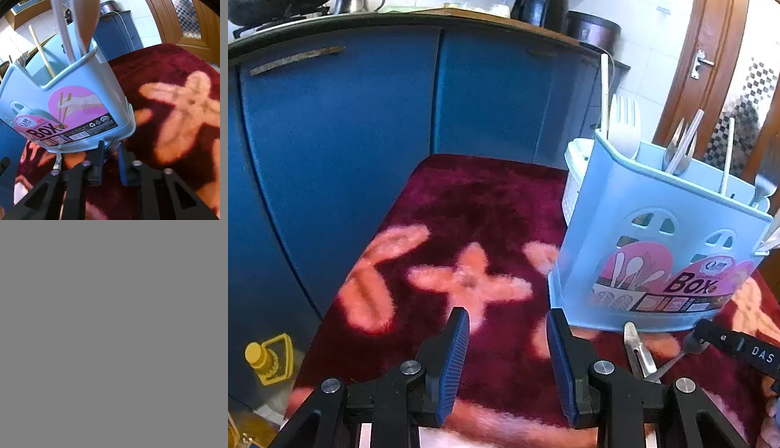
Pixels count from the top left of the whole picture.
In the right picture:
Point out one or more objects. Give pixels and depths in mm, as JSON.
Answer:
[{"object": "metal fork", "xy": [670, 361], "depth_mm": 174}, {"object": "red patterned cloth", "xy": [471, 206], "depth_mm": 316}, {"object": "blue utensil box", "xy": [659, 246], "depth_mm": 150}]

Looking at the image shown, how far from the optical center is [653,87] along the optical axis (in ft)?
3.96

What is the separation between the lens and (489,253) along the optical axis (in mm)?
258

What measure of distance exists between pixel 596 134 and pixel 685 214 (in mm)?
75

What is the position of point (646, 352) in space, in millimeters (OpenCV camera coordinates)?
(111, 98, 175)

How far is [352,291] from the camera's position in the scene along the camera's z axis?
19.3 cm

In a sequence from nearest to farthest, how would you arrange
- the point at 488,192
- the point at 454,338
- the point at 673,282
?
the point at 454,338, the point at 673,282, the point at 488,192

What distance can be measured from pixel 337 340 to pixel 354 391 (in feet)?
0.39

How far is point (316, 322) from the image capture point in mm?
518

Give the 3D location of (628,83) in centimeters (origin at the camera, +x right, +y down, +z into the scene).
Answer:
(68.9, -80.6, 128.1)

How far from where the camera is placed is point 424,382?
0.07 meters

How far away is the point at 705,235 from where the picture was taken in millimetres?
141

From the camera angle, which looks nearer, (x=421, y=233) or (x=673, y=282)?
(x=673, y=282)

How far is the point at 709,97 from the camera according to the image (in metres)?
1.01

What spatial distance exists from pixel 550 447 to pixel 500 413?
0.125ft

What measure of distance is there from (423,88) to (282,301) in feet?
1.73

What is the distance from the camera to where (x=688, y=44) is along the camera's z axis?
95.0 cm

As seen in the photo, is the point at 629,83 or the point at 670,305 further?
the point at 629,83
